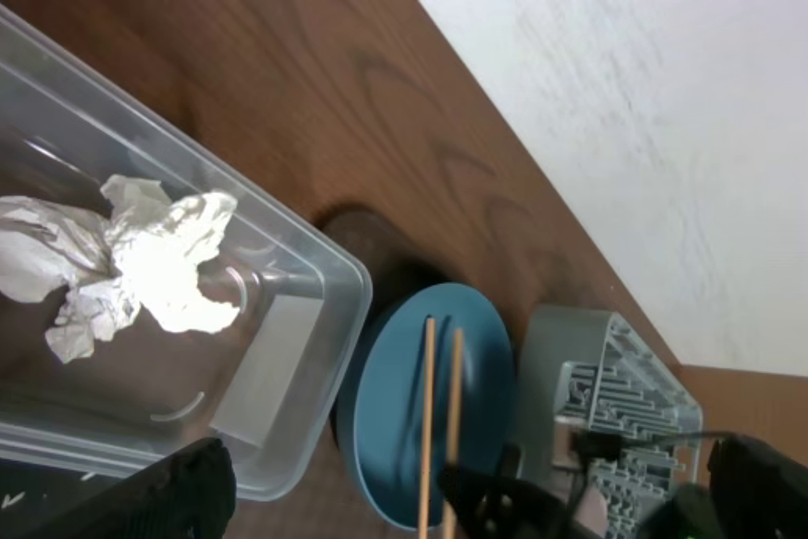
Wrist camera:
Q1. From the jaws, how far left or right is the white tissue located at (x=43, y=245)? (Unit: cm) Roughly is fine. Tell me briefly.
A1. Roughly 19 cm left for the white tissue located at (x=43, y=245).

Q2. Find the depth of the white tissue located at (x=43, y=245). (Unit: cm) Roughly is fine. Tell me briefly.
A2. The camera is 22 cm from the white tissue located at (x=43, y=245).

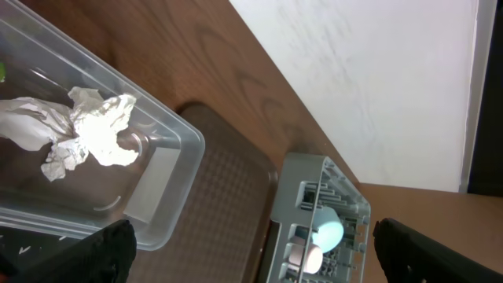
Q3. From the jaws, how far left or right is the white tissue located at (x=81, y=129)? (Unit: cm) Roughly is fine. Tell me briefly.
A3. Roughly 15 cm left for the white tissue located at (x=81, y=129).

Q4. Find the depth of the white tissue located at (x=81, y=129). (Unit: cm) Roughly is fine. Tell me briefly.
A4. The camera is 22 cm from the white tissue located at (x=81, y=129).

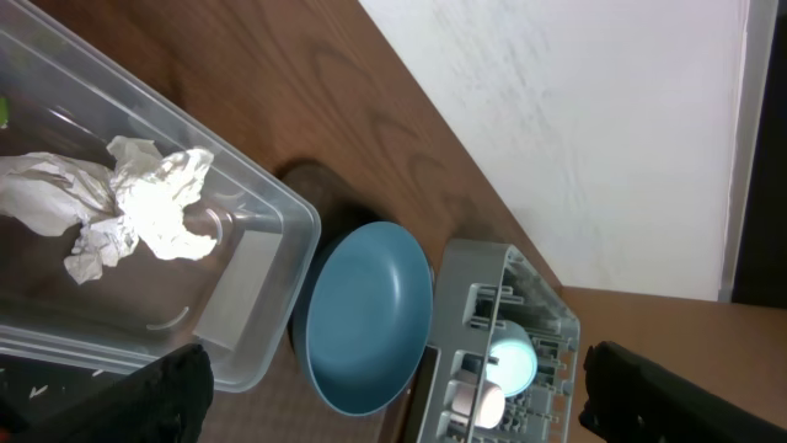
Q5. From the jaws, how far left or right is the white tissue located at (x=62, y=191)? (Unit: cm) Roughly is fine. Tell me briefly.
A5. Roughly 19 cm left for the white tissue located at (x=62, y=191).

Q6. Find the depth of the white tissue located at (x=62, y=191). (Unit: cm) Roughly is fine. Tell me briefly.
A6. The camera is 22 cm from the white tissue located at (x=62, y=191).

